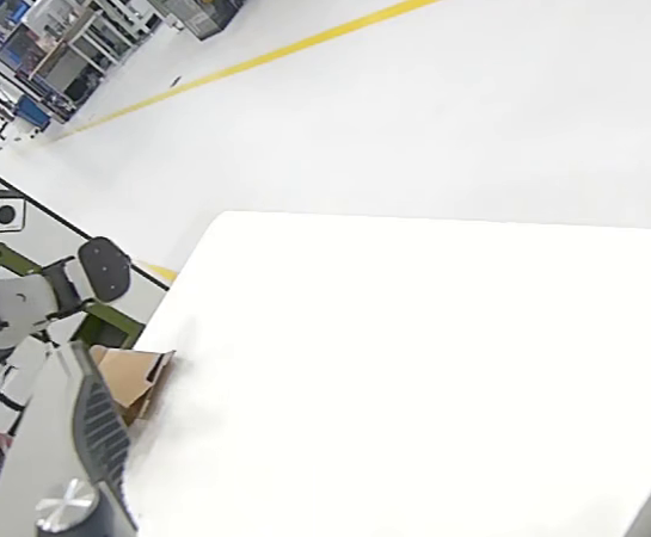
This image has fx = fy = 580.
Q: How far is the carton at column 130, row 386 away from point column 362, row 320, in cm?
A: about 31.4 cm
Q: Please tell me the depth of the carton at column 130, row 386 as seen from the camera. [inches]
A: about 25.6 in
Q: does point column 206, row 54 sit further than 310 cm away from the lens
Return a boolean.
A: true
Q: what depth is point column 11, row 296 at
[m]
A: about 0.502 m
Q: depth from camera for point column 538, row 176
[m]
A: about 1.316 m
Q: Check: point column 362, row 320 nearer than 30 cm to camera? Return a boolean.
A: false
